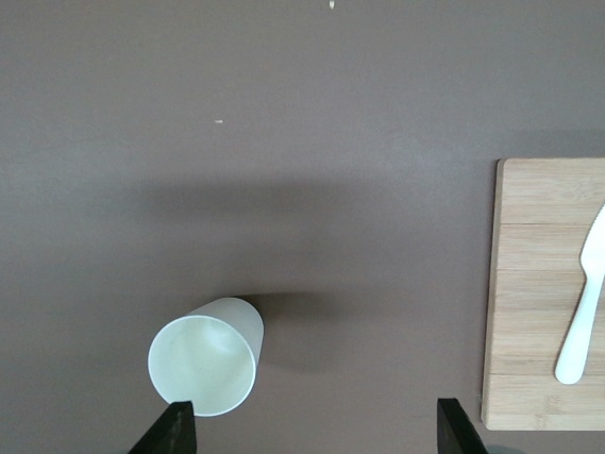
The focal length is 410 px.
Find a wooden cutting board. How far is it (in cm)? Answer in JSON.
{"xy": [549, 199], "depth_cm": 32.7}
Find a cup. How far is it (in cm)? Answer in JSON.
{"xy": [204, 355], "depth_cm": 34.7}
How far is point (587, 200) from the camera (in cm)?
32.6
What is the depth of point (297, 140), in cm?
33.4
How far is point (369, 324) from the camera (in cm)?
36.3
